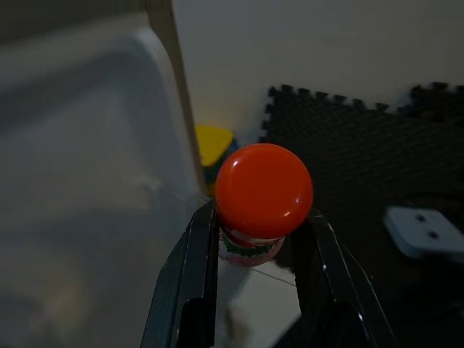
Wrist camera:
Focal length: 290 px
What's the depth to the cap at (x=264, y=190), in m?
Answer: About 0.08 m
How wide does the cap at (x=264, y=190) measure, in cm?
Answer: About 3 cm
